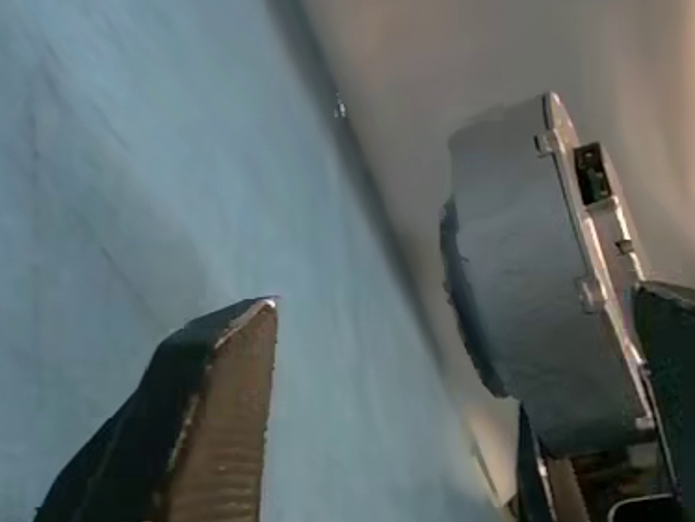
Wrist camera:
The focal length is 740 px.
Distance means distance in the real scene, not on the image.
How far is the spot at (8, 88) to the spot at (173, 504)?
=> Looks like 161 millimeters.
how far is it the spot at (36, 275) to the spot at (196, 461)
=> Best guess: 134 millimeters.
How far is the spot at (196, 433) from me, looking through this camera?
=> Estimated at 74 millimeters.
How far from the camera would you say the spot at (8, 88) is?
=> Estimated at 194 millimeters.
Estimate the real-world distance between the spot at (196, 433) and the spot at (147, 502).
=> ~8 millimeters
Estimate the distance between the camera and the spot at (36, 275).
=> I'd estimate 190 millimeters.
